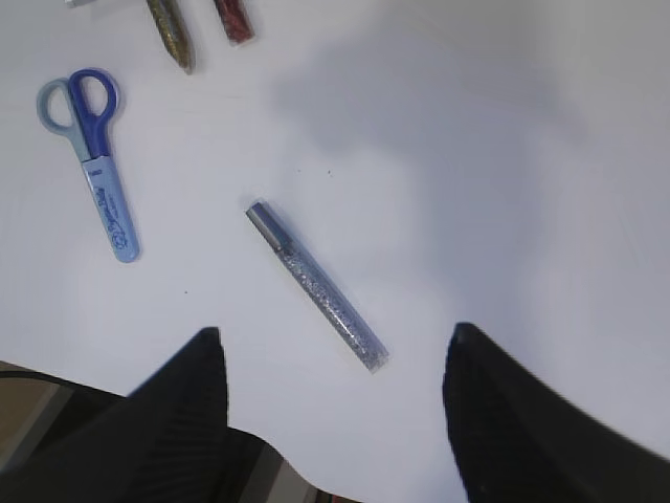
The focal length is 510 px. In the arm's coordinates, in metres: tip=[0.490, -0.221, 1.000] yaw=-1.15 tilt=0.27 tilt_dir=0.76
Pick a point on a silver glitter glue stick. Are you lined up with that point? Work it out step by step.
Silver glitter glue stick: pixel (329, 299)
Spot straight below the gripper: (355, 216)
Error right in the image ≈ -0.015 m
Error up in the image ≈ -0.050 m
Image right, in the arm's axes = (cos(yaw), sin(yaw)) = (cos(-1.15), sin(-1.15)) = (0.408, -0.913)
Image up, in the arm's axes = (-sin(yaw), cos(yaw)) = (0.913, 0.408)
Move = error right × image right + error up × image up = -0.015 × (0.408, -0.913) + (-0.050) × (0.913, 0.408) = (-0.052, -0.007) m
Target = tip + move = (0.490, -0.221) + (-0.052, -0.007) = (0.438, -0.228) m
Distance to move = √((-0.052)² + (-0.007)²) = 0.052 m
Lined up (within 0.02 m)? 0.052 ≥ 0.02, so no
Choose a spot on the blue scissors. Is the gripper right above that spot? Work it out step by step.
Blue scissors: pixel (87, 131)
Spot straight below the gripper: (355, 216)
Error right in the image ≈ -0.168 m
Error up in the image ≈ 0.051 m
Image right, in the arm's axes = (cos(yaw), sin(yaw)) = (cos(-1.15), sin(-1.15)) = (0.408, -0.913)
Image up, in the arm's axes = (-sin(yaw), cos(yaw)) = (0.913, 0.408)
Move = error right × image right + error up × image up = -0.168 × (0.408, -0.913) + 0.051 × (0.913, 0.408) = (-0.022, 0.174) m
Target = tip + move = (0.490, -0.221) + (-0.022, 0.174) = (0.468, -0.047) m
Distance to move = √((-0.022)² + 0.174²) = 0.175 m
Lined up (within 0.02 m)? 0.175 ≥ 0.02, so no
